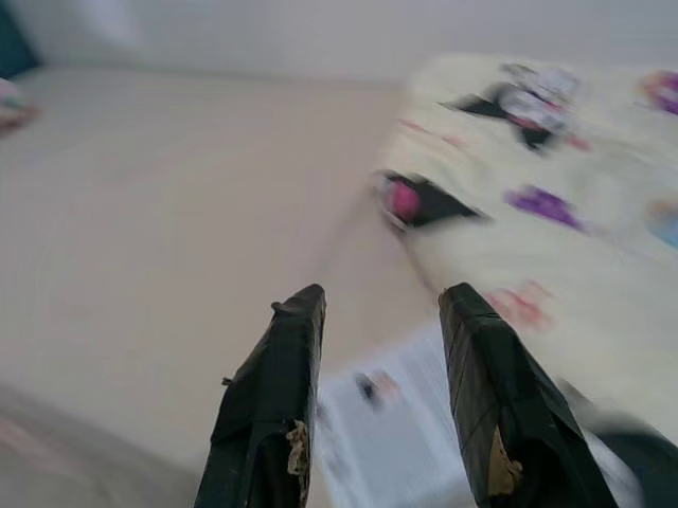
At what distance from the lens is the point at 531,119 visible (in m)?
0.706

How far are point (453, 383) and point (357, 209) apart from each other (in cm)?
56.0

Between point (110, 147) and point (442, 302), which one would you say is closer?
point (442, 302)

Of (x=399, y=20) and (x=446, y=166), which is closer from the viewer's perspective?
(x=446, y=166)

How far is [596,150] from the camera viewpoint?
632 millimetres

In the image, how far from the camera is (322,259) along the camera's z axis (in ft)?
1.892

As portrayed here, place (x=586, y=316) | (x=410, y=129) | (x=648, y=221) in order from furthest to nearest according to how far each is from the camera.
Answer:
(x=410, y=129)
(x=648, y=221)
(x=586, y=316)

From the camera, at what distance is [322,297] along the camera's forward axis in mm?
104

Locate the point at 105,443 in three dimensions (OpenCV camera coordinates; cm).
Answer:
(-24.4, 20.4, 44.3)

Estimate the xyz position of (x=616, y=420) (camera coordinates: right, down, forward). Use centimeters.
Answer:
(20.2, 12.6, 31.3)

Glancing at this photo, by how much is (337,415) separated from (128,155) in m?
0.695

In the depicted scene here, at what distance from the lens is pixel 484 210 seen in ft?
1.542

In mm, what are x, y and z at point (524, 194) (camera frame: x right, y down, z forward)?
(243, -71, 564)

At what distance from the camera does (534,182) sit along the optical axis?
0.581m

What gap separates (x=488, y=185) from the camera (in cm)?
58.1

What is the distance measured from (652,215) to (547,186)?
0.123m

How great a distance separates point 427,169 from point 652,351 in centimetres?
34.6

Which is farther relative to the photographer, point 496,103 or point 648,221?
point 496,103

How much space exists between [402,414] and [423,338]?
0.255 ft

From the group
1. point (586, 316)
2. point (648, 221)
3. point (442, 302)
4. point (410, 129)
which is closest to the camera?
point (442, 302)

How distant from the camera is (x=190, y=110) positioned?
0.943 meters

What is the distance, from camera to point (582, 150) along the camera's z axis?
632 mm

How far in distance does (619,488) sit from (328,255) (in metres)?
0.387
